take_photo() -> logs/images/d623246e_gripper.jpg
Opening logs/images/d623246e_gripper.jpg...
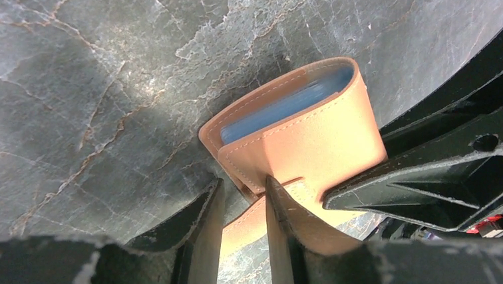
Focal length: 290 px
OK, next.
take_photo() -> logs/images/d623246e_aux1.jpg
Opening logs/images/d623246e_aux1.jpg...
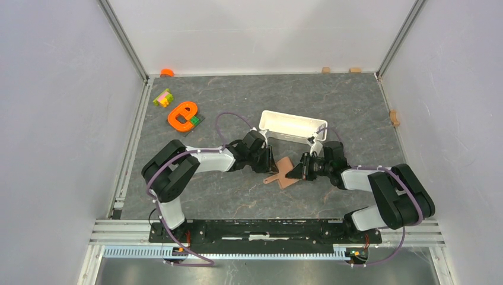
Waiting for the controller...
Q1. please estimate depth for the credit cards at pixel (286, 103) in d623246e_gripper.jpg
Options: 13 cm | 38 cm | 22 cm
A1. 13 cm

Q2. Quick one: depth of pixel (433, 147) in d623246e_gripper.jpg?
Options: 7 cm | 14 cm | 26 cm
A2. 14 cm

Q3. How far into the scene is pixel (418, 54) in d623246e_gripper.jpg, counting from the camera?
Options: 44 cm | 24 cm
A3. 24 cm

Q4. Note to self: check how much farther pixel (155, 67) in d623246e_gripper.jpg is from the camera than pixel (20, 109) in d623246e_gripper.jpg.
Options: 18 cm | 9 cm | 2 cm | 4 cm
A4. 2 cm

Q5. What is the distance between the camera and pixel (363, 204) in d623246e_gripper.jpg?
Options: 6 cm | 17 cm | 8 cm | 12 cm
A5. 17 cm

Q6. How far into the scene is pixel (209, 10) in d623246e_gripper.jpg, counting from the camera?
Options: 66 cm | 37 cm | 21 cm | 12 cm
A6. 12 cm

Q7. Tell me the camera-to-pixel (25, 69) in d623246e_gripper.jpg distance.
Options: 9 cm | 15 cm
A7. 9 cm

